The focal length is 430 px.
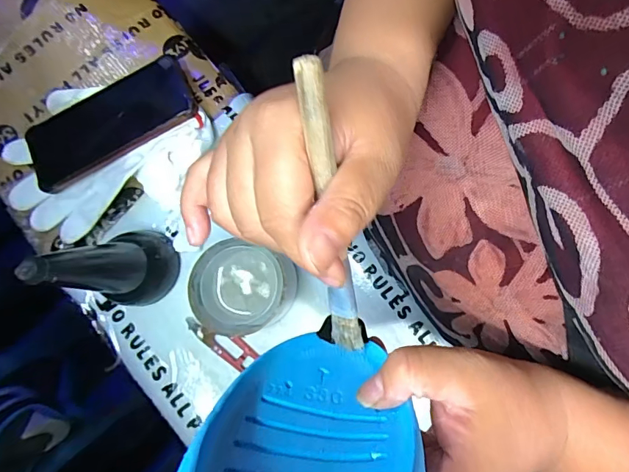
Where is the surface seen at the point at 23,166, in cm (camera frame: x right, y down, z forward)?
(-29.3, -7.6, 48.5)

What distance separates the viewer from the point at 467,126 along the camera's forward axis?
239mm

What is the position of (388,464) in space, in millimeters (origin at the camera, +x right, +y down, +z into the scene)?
(31, 88, 177)

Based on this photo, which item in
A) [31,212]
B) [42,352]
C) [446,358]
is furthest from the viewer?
[42,352]

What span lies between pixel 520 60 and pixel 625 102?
0.173 ft

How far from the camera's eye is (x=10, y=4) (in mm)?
513

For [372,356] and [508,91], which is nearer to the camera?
[508,91]

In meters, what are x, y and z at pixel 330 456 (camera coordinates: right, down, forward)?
(0.008, 0.086, 0.184)

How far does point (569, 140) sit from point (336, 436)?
15.7cm

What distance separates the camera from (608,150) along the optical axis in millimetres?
145

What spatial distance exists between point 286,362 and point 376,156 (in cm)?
11.5

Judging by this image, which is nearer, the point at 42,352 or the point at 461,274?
the point at 461,274

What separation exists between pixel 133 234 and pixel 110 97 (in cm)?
15.0

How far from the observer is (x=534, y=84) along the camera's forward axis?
171mm

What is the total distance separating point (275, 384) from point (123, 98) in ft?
1.195

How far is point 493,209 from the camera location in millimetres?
239

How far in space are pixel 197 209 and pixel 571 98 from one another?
0.179 metres

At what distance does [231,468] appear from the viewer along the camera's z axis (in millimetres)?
172

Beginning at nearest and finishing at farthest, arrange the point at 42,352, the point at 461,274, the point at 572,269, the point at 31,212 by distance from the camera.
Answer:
the point at 572,269
the point at 461,274
the point at 31,212
the point at 42,352

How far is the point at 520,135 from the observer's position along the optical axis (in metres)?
0.179

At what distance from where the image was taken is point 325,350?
0.804 feet

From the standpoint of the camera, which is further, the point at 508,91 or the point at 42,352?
the point at 42,352

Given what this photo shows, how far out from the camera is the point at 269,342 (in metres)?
0.433
